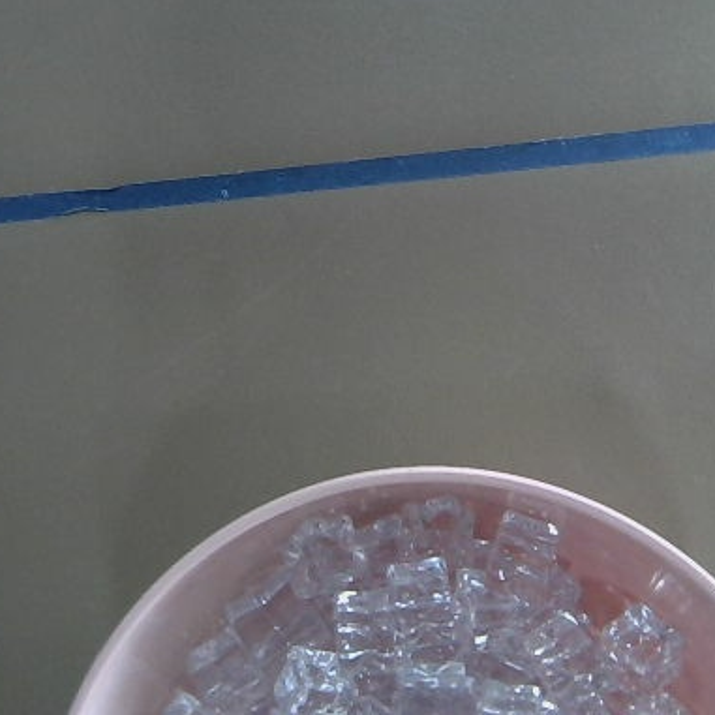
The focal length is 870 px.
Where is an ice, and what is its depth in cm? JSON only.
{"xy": [640, 648], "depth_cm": 26.3}
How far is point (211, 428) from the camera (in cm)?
32.5
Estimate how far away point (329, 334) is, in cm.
32.5
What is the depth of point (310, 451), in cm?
32.1
